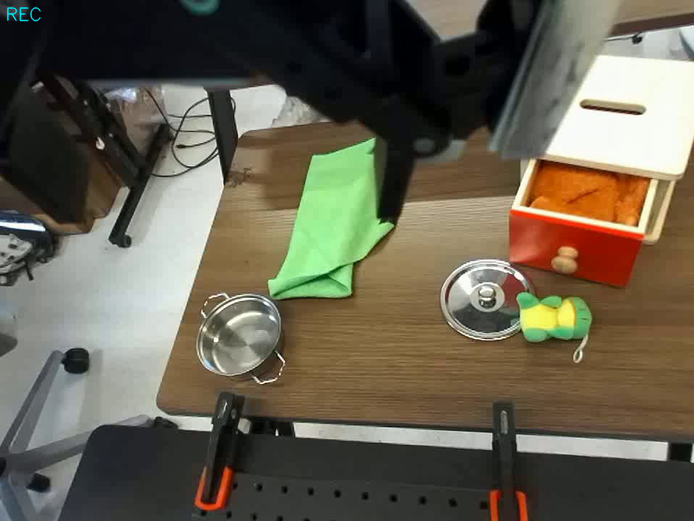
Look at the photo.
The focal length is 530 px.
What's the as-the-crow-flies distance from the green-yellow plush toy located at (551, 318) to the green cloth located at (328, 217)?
The distance is about 26.5 cm.
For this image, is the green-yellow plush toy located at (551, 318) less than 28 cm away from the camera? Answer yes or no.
No.
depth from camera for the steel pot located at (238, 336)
I'd say 58.2 cm.
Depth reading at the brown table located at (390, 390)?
The brown table located at (390, 390) sits about 52.9 cm away.
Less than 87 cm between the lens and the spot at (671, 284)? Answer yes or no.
Yes.
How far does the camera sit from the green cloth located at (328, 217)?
62.5 cm from the camera.
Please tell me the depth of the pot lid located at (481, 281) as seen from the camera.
Close to 57.1 cm.
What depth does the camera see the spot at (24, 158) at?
Looks like 12.4 cm.
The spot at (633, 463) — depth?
I'd say 45.3 cm.
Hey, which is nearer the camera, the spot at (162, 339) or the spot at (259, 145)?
That's the spot at (259, 145).
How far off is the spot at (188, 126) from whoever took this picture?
About 183.1 cm from the camera.
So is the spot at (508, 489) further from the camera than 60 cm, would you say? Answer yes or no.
No.
